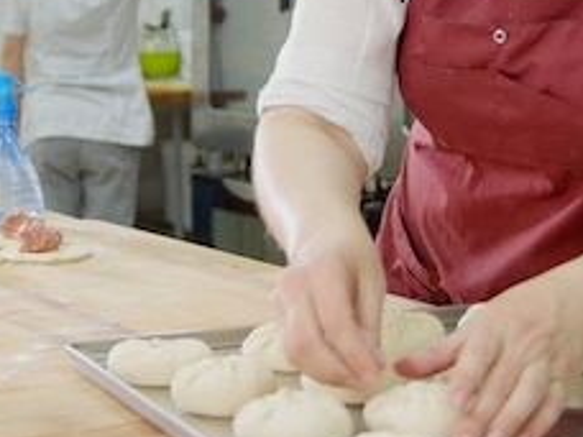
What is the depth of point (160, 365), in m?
1.302
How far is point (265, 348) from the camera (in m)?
1.340
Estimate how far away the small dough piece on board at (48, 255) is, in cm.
196.2
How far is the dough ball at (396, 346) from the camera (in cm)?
137.6
